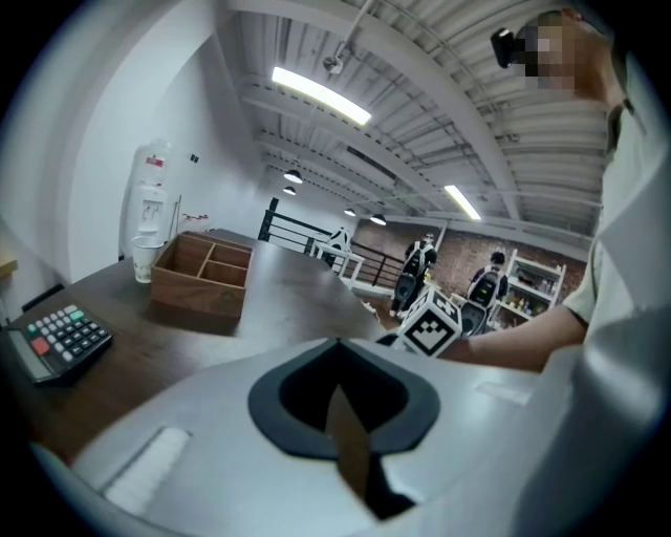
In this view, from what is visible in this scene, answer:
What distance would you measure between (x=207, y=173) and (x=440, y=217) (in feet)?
18.54

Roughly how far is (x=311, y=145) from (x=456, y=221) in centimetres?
443.3

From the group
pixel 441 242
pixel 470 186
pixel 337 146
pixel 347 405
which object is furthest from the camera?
pixel 441 242

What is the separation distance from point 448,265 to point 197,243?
4.80m

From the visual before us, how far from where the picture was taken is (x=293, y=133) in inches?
124.82

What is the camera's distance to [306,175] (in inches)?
192.99

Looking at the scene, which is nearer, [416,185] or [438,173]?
[438,173]

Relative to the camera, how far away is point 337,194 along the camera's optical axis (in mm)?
5173

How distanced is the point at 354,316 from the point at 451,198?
14.164 ft

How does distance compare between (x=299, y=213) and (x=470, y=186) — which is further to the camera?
(x=299, y=213)

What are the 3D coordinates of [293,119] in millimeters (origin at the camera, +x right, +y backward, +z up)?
(-924, -2558, 3045)

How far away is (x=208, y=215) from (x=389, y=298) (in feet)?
14.74

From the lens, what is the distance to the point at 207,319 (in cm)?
24.1

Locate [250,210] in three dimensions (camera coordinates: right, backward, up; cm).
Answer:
(-299.9, -489.8, 185.7)

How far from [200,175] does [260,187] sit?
313.7 cm

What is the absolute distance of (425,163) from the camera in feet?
8.56

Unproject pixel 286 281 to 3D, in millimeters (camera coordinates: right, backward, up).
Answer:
(-184, -561, -64)

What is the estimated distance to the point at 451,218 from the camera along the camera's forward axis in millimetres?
3789

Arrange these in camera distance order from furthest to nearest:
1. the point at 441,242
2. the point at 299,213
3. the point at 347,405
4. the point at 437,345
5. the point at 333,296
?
the point at 299,213 → the point at 441,242 → the point at 333,296 → the point at 347,405 → the point at 437,345

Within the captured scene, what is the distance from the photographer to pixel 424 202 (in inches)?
162.53

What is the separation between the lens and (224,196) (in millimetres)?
3079

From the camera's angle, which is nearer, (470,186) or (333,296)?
(333,296)

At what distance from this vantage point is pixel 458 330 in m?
0.16
